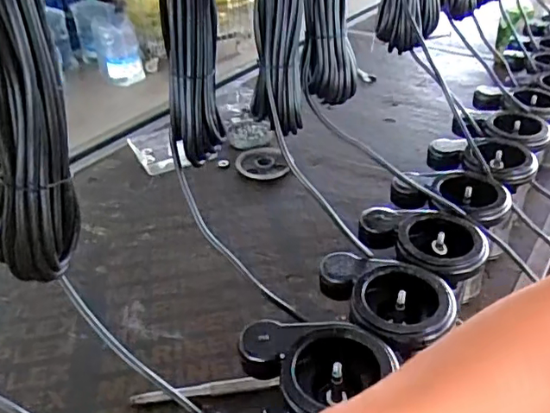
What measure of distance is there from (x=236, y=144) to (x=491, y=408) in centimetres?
93.5

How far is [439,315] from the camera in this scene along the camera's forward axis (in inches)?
23.16

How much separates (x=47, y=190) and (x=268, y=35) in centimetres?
36.5

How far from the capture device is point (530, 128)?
958 millimetres

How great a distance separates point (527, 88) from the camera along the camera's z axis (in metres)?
1.104

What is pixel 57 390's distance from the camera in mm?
748

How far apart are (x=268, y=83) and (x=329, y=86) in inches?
6.37

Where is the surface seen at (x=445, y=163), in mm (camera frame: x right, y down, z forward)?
(277, -69, 882)

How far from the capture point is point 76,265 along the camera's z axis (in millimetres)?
935

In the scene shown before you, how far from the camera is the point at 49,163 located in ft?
1.392

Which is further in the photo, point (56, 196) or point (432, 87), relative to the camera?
point (432, 87)

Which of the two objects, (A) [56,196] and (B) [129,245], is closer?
(A) [56,196]

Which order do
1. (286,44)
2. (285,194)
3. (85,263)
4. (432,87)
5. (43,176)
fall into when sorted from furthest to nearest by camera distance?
(432,87) > (285,194) > (85,263) > (286,44) > (43,176)

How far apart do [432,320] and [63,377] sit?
0.504 meters

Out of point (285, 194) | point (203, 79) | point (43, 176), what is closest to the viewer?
point (43, 176)

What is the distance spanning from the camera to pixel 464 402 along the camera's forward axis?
1.243 ft

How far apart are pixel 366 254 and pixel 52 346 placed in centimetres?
48.0

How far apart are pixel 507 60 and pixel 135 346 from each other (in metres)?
1.002

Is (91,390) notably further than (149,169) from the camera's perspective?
No

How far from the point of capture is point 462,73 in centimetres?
163.7

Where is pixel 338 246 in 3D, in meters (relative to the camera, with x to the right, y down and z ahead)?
(0.113, 0.072, 0.986)

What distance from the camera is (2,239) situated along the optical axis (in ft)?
1.450

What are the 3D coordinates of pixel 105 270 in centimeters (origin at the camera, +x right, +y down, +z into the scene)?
(-26.9, 10.3, 91.0)
